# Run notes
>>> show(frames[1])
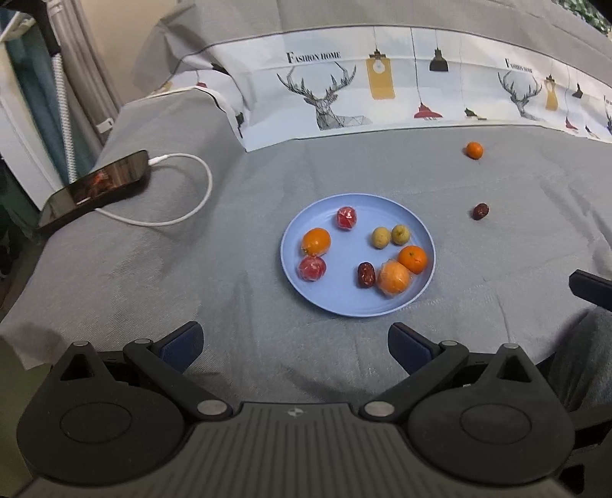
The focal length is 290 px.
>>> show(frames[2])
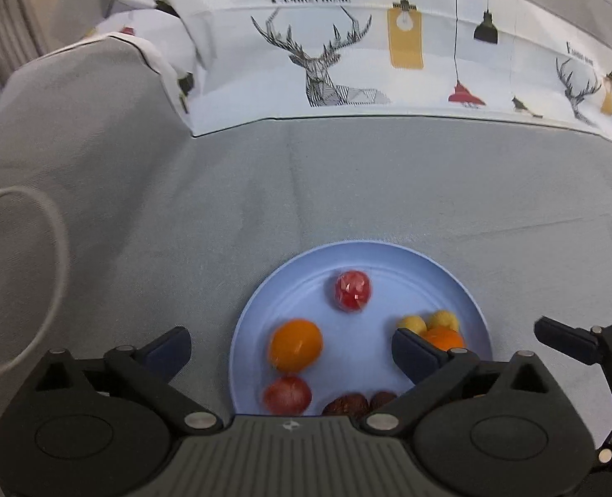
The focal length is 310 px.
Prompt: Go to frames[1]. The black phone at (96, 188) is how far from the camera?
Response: About 25.9 centimetres.

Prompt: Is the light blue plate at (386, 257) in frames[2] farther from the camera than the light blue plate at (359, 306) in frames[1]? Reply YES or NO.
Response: NO.

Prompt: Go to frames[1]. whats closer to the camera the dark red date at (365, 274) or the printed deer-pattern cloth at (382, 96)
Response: The dark red date.

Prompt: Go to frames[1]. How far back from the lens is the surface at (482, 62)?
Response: About 51.0 centimetres.

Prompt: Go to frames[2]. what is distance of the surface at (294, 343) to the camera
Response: About 19.9 centimetres.

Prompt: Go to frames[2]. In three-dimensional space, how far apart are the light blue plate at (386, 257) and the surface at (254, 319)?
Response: About 11.8 centimetres.

